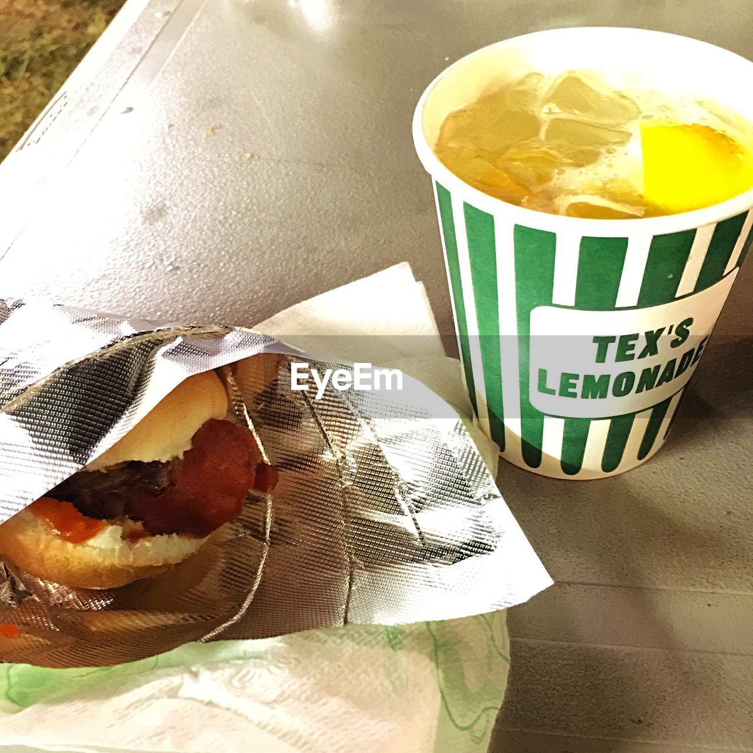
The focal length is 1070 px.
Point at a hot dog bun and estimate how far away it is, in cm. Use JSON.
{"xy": [170, 424], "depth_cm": 31.9}
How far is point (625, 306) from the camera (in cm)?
29.0
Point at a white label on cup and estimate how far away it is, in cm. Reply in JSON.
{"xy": [618, 354], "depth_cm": 30.4}
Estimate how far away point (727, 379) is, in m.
0.373
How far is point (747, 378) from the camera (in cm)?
37.2
